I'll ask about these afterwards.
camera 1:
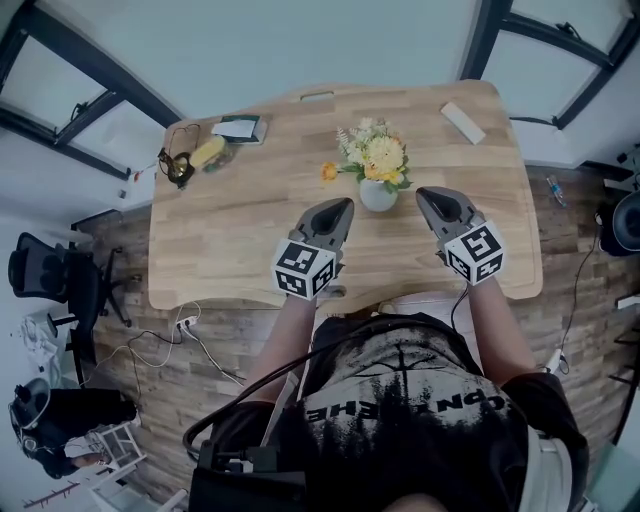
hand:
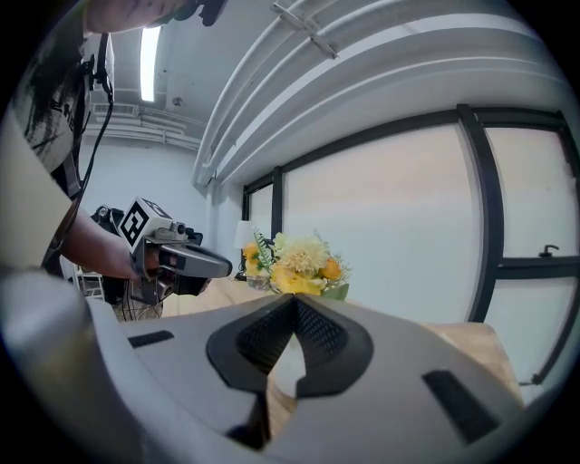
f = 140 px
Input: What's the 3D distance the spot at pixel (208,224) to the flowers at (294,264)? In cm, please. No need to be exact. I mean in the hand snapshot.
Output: Around 262 cm.
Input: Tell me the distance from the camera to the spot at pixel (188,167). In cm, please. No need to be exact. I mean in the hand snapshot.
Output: Around 214 cm.
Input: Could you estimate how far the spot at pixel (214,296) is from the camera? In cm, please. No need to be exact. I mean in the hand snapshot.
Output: Around 56 cm.
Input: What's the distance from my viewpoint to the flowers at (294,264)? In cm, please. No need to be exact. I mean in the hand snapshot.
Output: Around 16 cm.
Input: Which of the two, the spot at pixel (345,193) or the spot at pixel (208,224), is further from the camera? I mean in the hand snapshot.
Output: The spot at pixel (208,224).
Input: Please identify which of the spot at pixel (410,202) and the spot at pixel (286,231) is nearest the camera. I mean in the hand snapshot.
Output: The spot at pixel (410,202).
